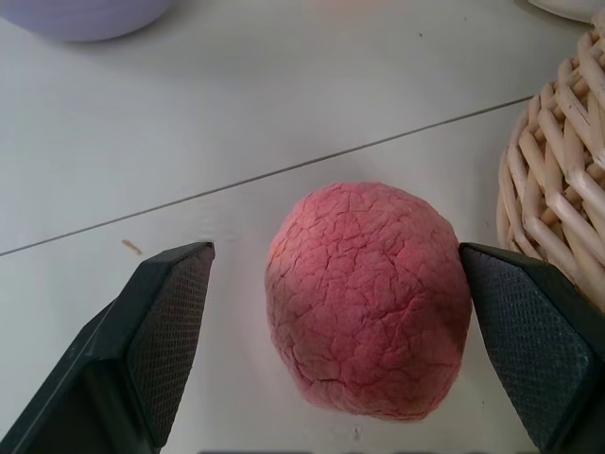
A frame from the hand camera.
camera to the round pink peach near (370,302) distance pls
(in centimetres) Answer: About 8.2 cm from the camera.
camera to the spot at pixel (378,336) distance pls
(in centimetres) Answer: About 8.0 cm from the camera.
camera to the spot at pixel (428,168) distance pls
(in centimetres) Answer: About 16.3 cm from the camera.
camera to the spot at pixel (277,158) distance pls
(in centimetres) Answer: About 16.6 cm from the camera.
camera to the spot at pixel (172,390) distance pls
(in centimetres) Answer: About 7.3 cm from the camera.
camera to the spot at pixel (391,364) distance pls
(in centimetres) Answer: About 7.9 cm from the camera.
